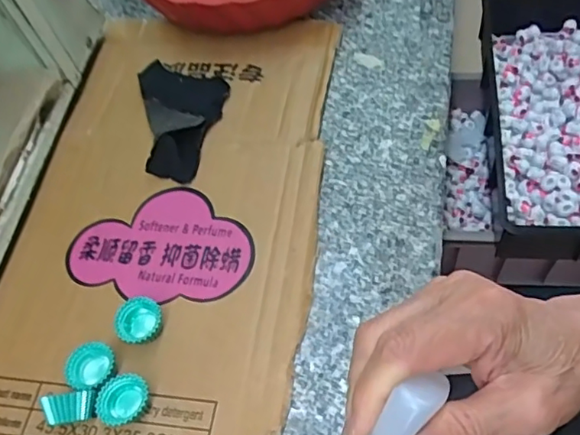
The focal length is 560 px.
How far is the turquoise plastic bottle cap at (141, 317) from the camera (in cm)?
39.2
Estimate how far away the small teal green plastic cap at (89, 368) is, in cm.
38.0
